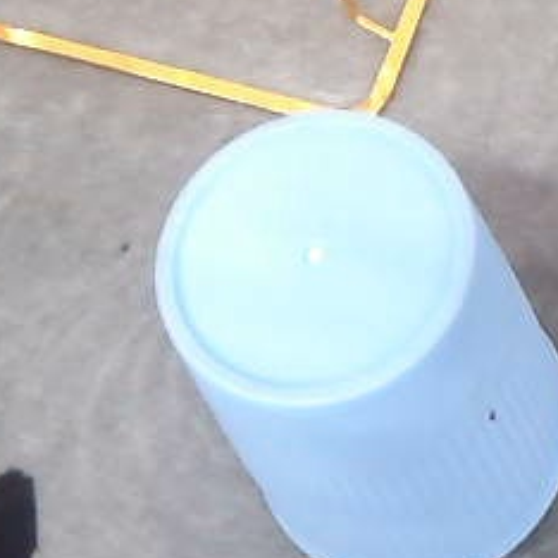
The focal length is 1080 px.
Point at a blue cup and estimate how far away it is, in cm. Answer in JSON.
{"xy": [356, 332], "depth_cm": 17.7}
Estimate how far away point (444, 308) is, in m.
0.176
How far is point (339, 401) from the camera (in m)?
0.173
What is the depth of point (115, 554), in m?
0.278
